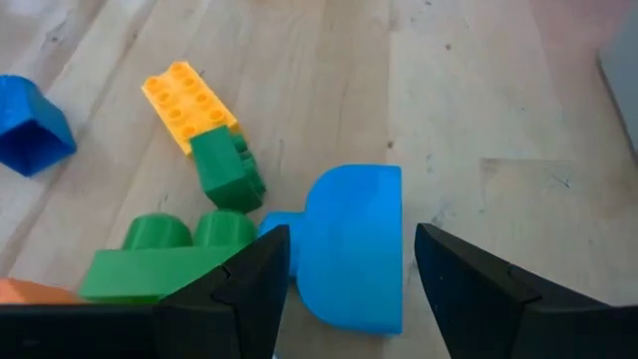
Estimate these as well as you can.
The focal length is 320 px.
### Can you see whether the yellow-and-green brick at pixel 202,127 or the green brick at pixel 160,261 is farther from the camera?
The yellow-and-green brick

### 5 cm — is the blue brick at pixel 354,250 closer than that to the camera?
No

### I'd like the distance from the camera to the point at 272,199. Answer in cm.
16.4 cm

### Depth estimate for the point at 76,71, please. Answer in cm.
23.0 cm

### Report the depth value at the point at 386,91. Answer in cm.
19.0 cm

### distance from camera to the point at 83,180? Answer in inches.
7.2 in

